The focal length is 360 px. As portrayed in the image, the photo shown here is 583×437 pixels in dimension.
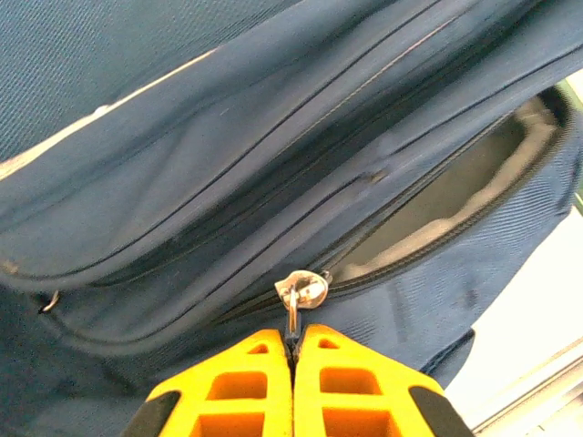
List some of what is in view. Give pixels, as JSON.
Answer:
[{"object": "slider", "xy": [303, 289]}]

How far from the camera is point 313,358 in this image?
0.073 metres

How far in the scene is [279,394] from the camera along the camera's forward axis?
6.1 centimetres

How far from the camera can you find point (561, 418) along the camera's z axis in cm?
29.2

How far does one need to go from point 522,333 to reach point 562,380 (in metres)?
0.054

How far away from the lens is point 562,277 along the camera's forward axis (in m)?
0.333

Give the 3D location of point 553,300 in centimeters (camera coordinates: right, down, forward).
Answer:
(24.4, 7.8, 32.2)

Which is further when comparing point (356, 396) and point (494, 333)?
point (494, 333)

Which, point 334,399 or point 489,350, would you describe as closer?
point 334,399

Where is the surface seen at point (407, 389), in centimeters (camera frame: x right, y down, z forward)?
(2.1, 3.0, 6.1)

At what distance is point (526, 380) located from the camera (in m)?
0.290

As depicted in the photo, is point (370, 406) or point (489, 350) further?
point (489, 350)

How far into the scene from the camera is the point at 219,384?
7.1 centimetres

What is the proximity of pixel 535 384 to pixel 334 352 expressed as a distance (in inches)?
12.28

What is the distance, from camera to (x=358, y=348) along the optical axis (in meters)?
0.077

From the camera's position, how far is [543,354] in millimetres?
303

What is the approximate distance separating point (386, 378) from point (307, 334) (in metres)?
0.024
